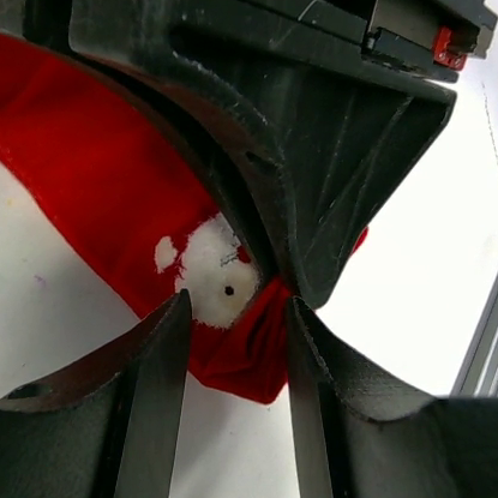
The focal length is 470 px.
the little white fluffy tuft at pixel (167, 252) side relative to gripper (left/right) ... left
end effector approach distance the little white fluffy tuft at pixel (167, 252) (cm) ... 2.0
